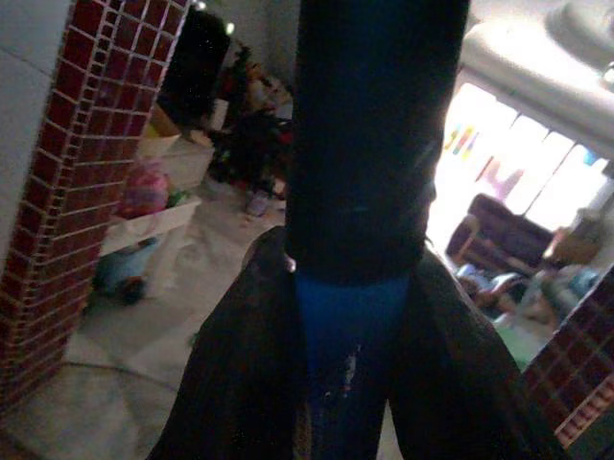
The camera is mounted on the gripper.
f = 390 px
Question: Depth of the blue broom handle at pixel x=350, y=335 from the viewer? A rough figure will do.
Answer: 7 cm

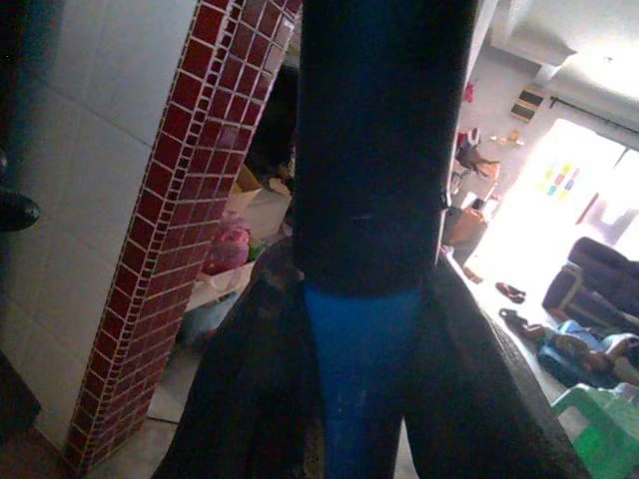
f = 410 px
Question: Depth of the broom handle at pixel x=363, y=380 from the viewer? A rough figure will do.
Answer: 7 cm

